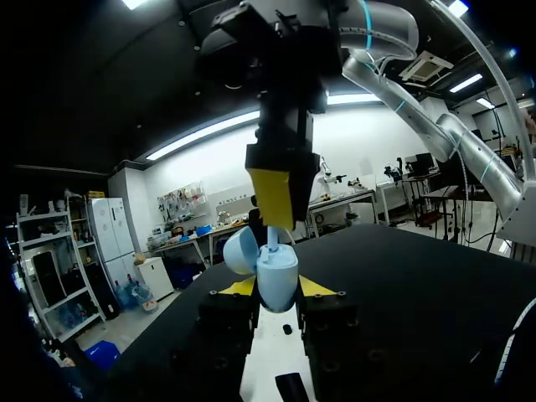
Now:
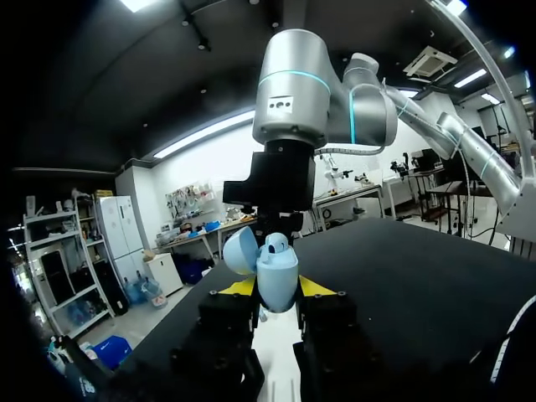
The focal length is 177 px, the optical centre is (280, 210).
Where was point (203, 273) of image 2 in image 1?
[193, 278]
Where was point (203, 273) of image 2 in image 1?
[194, 278]
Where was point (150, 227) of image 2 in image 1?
[141, 230]
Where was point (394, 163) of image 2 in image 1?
[387, 168]
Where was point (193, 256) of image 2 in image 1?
[185, 260]
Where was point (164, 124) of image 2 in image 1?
[157, 126]
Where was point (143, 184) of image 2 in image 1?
[135, 186]
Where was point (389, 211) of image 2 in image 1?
[382, 216]
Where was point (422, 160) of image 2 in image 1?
[416, 165]
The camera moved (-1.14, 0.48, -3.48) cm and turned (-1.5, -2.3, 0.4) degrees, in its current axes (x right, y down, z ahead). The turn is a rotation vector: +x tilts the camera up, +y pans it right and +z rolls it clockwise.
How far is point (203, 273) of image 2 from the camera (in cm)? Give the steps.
Same point in image 1: (194, 278)
Lens distortion: too large to triangulate
Estimated depth ~ 244.7 cm
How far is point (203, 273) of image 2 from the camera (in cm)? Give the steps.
Same point in image 1: (194, 278)
Lens distortion: too large to triangulate
Estimated depth ~ 243.9 cm
